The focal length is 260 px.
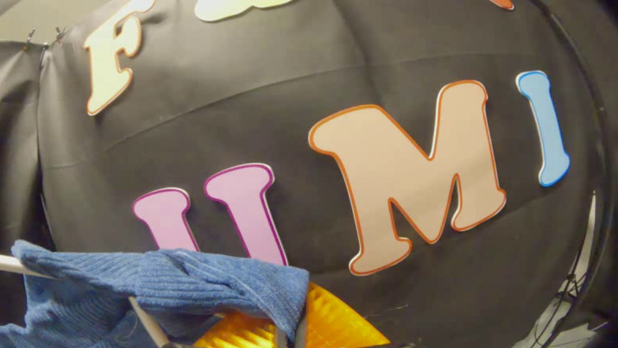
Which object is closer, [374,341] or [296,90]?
[374,341]

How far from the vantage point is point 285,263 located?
405 millimetres

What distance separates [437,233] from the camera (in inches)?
15.48

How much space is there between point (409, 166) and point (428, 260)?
20.0 cm

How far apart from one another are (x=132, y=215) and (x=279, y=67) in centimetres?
42.2

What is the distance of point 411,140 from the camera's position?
1.237 ft

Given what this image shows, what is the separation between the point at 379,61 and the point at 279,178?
0.948 feet

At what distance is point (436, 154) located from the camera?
379 mm

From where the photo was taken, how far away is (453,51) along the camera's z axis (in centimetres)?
38.9

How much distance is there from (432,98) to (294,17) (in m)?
0.31

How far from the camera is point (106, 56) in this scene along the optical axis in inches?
15.76

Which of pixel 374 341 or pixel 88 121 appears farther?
pixel 88 121

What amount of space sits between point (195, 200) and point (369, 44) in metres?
0.44

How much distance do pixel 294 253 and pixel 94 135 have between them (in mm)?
514

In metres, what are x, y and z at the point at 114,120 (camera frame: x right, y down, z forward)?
(-0.402, -0.130, 0.402)

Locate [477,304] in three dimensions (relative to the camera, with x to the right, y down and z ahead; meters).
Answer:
(0.376, 0.317, 0.388)

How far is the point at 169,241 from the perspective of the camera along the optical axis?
40.1 centimetres

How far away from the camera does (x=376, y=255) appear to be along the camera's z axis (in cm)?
39.6

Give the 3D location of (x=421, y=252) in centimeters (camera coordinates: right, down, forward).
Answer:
(20.1, 15.6, 39.7)

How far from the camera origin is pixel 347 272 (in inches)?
15.76

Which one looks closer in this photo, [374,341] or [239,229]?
[374,341]
